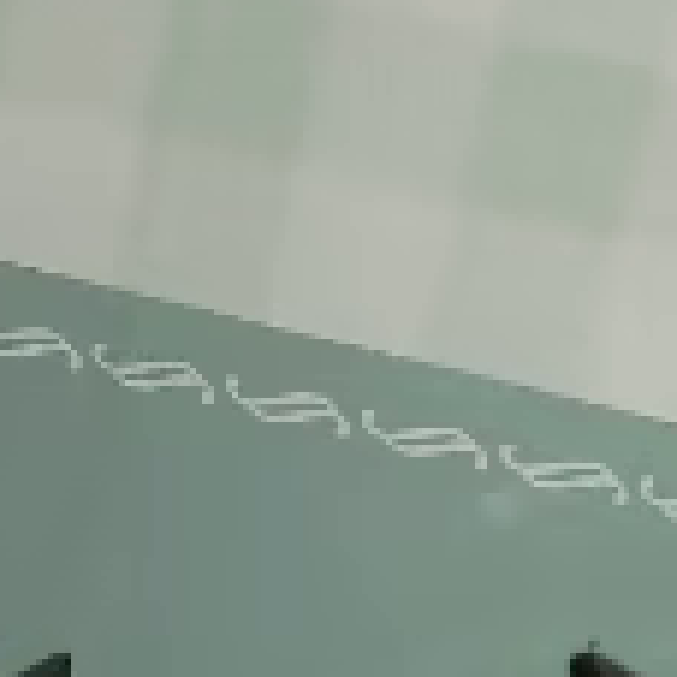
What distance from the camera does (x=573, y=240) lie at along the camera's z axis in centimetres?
34.1

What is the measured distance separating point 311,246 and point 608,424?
0.087 m

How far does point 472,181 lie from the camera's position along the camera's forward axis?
34.1 centimetres

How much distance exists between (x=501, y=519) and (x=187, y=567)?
0.082m

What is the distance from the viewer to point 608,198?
340 mm

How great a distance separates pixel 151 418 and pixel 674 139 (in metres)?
0.147

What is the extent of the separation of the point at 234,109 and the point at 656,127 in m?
0.104

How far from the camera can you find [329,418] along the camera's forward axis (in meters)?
0.346

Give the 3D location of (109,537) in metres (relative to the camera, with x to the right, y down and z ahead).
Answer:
(-0.059, 0.051, 0.348)

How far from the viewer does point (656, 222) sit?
34.0cm

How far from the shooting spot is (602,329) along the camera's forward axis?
34.3 centimetres

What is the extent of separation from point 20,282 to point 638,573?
17.4cm

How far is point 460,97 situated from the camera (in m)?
0.339

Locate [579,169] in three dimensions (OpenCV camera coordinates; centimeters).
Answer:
(5.9, -4.1, 33.9)

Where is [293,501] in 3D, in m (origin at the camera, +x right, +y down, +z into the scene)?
(-0.011, 0.042, 0.348)

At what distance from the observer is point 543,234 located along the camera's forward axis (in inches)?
13.42

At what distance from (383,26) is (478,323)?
7.7 centimetres

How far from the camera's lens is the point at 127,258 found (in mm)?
346
